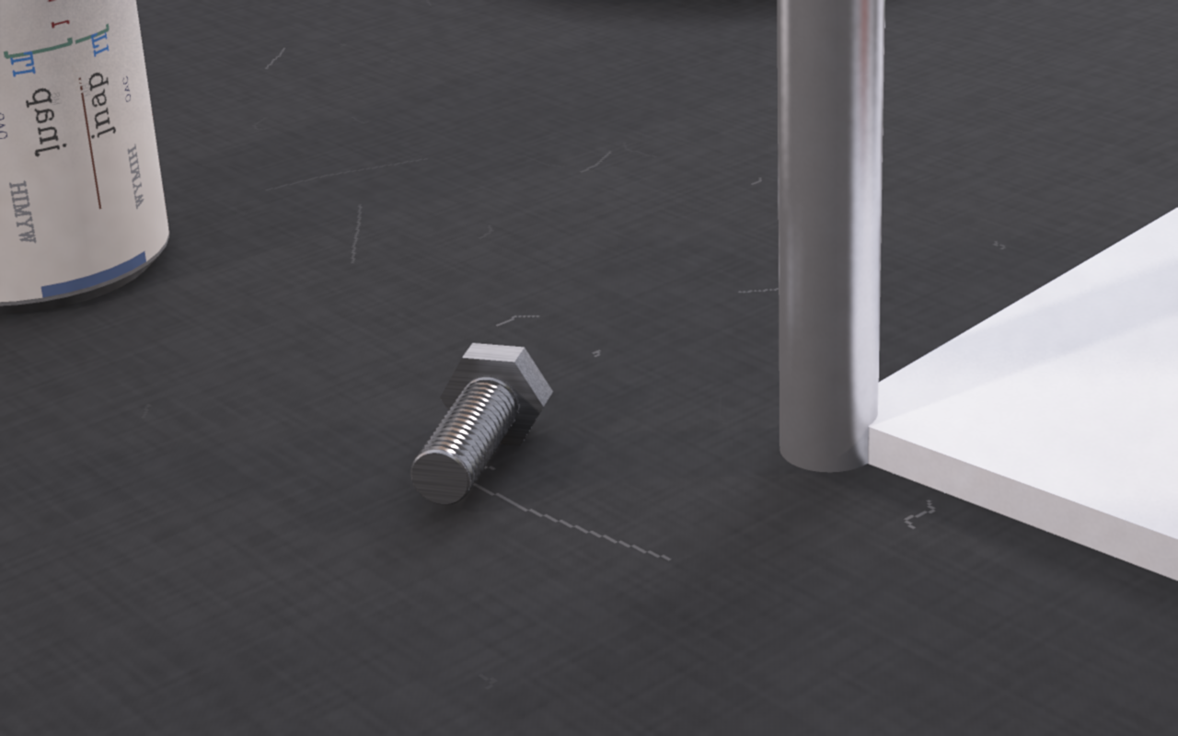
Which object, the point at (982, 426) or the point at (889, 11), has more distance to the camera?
the point at (889, 11)

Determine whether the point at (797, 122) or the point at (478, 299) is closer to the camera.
the point at (797, 122)

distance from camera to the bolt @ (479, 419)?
approximately 40.5 cm

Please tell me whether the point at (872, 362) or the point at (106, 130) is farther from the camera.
the point at (106, 130)

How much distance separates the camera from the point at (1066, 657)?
approximately 34.9 cm

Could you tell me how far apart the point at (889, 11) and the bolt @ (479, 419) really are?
approximately 31.6 cm

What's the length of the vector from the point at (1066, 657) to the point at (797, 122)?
approximately 10.5 cm

